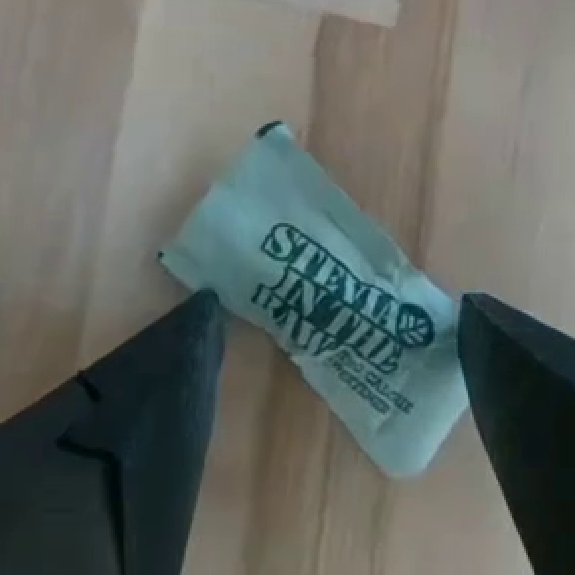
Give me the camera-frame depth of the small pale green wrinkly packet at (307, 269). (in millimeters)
107
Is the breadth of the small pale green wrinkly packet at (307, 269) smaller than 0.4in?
no
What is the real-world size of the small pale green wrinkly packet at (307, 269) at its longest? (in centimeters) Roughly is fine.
6
